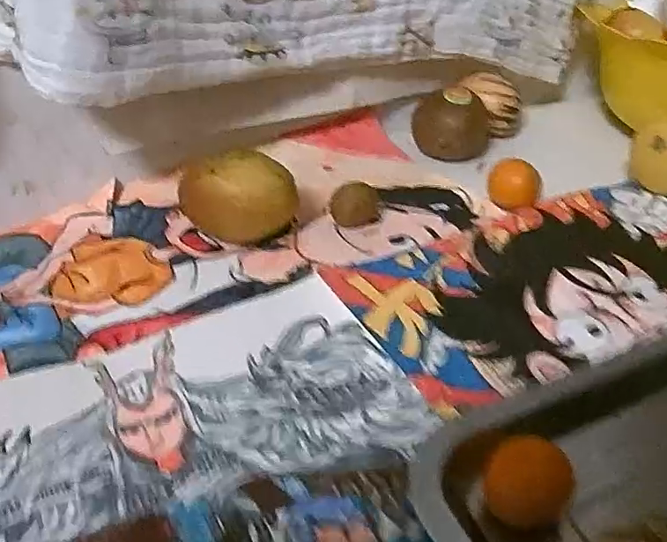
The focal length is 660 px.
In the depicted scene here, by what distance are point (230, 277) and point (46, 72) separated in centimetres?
15.2

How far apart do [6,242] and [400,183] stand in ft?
0.87

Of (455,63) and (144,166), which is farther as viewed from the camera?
(455,63)

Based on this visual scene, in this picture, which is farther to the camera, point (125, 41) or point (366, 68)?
point (366, 68)

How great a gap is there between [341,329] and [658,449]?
157 mm

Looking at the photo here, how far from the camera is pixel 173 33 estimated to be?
340 mm

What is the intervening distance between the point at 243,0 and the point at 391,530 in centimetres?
31.5

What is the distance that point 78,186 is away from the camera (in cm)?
41.2

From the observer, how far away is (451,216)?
40.5 cm

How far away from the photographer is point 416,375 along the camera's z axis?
0.930 ft

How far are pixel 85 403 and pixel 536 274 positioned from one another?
23.9 cm

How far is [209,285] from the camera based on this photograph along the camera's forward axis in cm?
35.0

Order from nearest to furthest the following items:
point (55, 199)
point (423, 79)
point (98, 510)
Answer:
point (98, 510) < point (55, 199) < point (423, 79)

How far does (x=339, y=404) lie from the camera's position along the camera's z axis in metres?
0.27

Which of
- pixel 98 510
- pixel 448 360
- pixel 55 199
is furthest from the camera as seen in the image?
pixel 55 199

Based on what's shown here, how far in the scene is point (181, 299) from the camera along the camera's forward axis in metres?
0.34

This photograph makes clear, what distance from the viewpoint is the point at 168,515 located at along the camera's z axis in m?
0.22

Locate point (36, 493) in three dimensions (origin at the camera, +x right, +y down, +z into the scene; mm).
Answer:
(-115, 82, 222)

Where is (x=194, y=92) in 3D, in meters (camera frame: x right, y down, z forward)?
(-0.086, -0.114, 0.396)

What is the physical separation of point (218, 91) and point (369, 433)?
251mm

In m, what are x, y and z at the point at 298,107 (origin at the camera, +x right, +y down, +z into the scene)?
(-0.024, -0.115, 0.447)

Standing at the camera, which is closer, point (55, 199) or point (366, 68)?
point (55, 199)

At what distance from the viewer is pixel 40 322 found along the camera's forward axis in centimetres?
32.1
